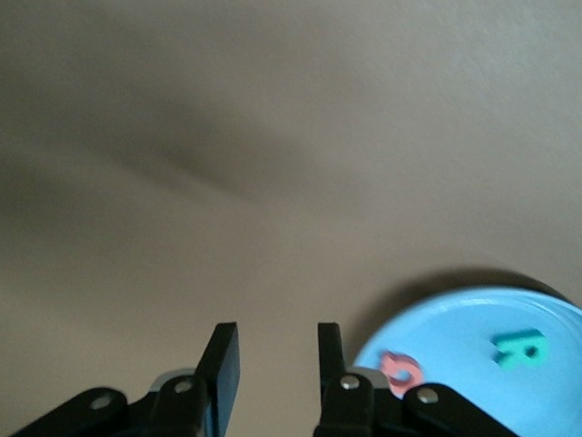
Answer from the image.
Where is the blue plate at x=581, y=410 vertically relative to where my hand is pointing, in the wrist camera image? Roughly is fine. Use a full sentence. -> The tool-frame vertical offset from the gripper line to the blue plate at x=581, y=410 comes out to 130mm down.
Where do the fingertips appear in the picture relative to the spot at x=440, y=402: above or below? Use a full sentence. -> The fingertips appear above the spot at x=440, y=402 in the picture.
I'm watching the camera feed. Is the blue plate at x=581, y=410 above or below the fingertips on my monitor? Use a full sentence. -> The blue plate at x=581, y=410 appears below the fingertips in the camera image.
